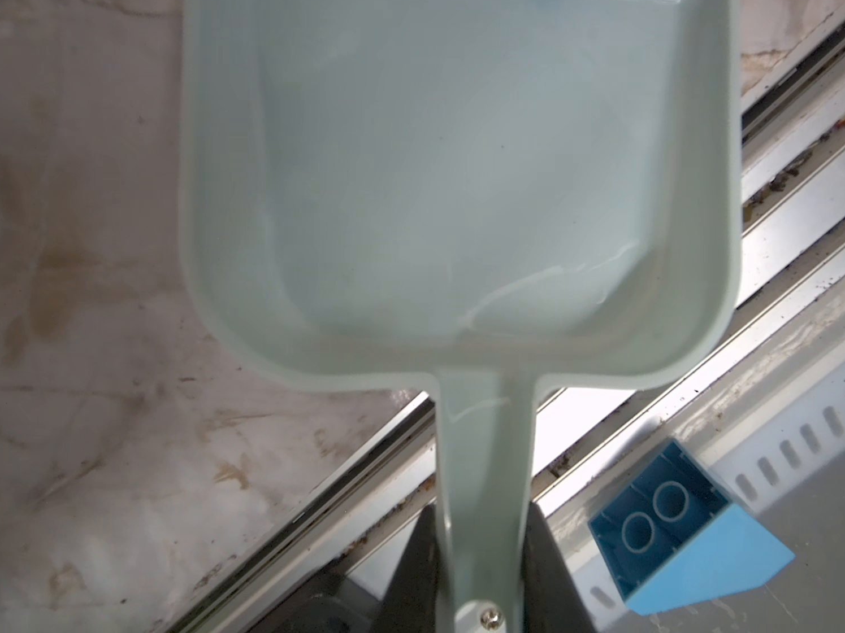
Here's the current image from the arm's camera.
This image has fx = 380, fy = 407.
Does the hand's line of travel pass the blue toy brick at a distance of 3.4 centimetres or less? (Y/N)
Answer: N.
